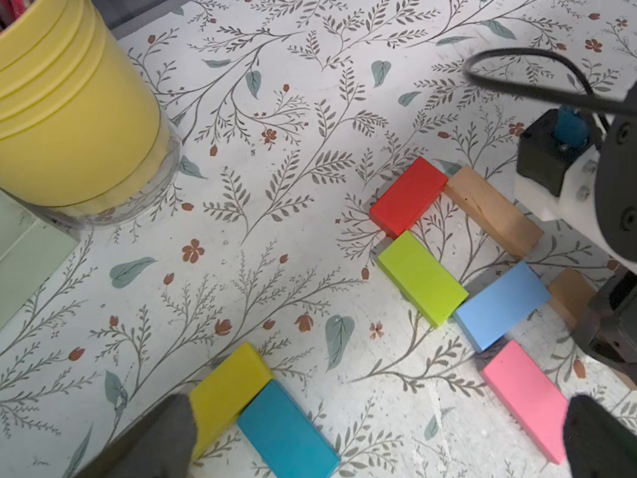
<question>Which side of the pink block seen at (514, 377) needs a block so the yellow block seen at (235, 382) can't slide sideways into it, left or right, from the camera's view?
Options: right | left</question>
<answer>left</answer>
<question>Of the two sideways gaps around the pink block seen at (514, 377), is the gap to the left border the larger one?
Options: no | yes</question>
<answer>yes</answer>
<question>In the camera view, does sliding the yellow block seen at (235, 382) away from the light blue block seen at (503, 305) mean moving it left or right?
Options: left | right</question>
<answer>left</answer>
